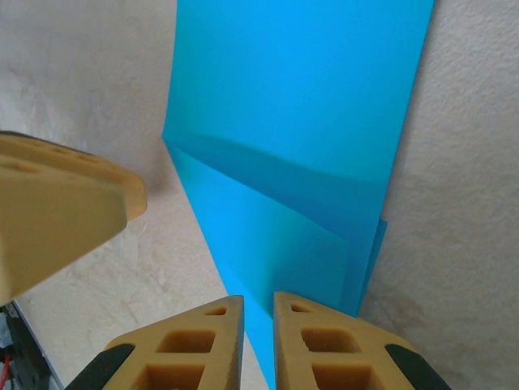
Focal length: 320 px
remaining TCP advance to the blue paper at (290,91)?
3.6 centimeters
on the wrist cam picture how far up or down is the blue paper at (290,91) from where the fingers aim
5.6 centimeters up
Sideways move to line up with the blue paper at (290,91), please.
0.9 centimeters right
